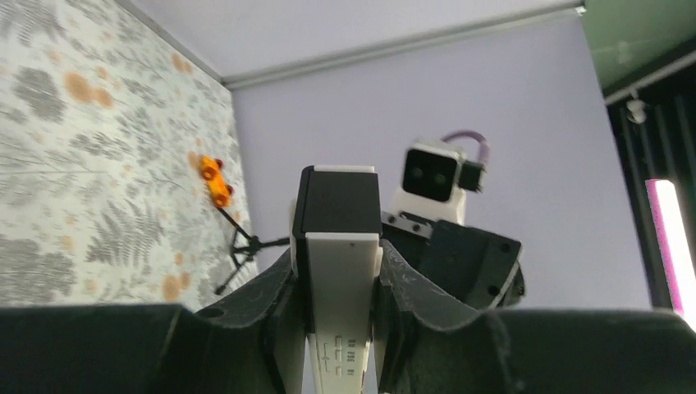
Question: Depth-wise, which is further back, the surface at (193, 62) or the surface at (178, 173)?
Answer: The surface at (193, 62) is the farther one.

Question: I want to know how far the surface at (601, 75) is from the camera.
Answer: It's 211.5 cm away.

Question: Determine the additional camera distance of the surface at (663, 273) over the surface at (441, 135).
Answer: About 128.6 cm.

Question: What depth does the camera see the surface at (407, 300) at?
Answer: Roughly 8.0 cm from the viewpoint.

